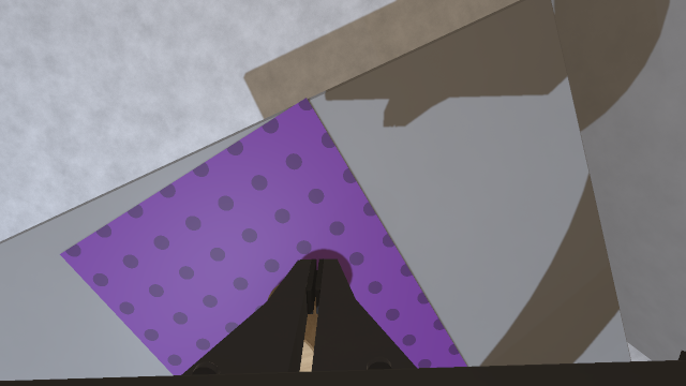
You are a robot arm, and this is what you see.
Q: gripper-frame offset to the spot at pixel <293, 183>? Reply in plain English.
A: Relative to the gripper's fingertips, the spot at pixel <293, 183> is positioned 2.9 cm left, 1.0 cm up and 12.1 cm forward.
Q: Are my finger tips less than 9 cm off from the spot at pixel <221, 279>? (yes/no)
A: No.
Q: How much lateral travel brings the tool tip in line with the spot at pixel <90, 236>? Reply in plain English.
A: The side-to-side move that centers the gripper on the spot at pixel <90, 236> is 20.2 cm left.
Q: How much more must the gripper move forward for its fingers to be level with the spot at pixel <90, 236>? Reply in plain English.
A: Projected onto the approach axis, the distance from the fingertips to the spot at pixel <90, 236> comes to 11.9 cm.
